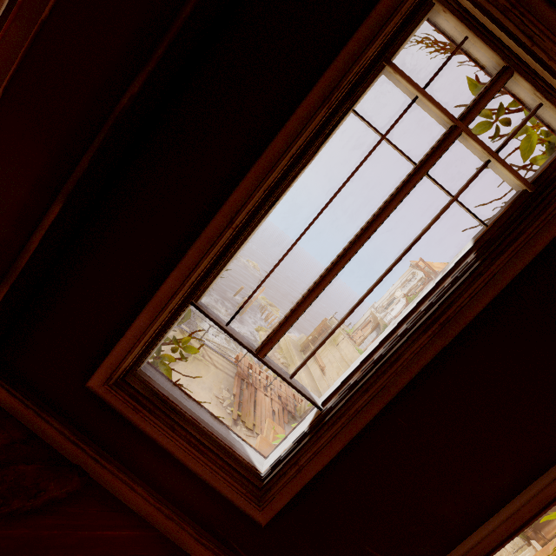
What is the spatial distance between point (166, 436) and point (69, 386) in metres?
0.65

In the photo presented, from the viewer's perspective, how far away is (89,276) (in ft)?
5.05

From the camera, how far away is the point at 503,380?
1.45 meters

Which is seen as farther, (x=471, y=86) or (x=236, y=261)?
(x=236, y=261)

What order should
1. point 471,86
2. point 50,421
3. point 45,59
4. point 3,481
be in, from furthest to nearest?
point 471,86
point 50,421
point 3,481
point 45,59

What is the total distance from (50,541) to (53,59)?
2.20 m

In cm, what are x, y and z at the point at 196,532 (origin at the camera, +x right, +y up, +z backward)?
(-49, -153, -168)

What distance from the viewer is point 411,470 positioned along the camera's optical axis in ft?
5.11

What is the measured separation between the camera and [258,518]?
1.61 m

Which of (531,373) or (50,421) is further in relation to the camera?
(50,421)

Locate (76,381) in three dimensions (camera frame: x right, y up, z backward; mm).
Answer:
(-1186, -610, -1633)

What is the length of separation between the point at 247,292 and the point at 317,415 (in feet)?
179

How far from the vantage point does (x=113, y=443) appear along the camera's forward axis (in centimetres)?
167

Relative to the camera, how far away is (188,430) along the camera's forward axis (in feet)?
5.36

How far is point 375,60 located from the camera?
51.2 inches

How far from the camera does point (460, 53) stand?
1.83m

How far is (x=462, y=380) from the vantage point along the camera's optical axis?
1.47 m

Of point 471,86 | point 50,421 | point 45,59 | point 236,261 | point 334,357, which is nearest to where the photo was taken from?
point 45,59

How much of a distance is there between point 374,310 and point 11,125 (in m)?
39.9

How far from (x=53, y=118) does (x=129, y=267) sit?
0.72 m

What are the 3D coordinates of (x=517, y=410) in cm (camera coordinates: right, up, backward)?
(127, -70, -147)

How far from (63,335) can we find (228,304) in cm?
4198

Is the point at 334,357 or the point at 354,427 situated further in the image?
the point at 334,357
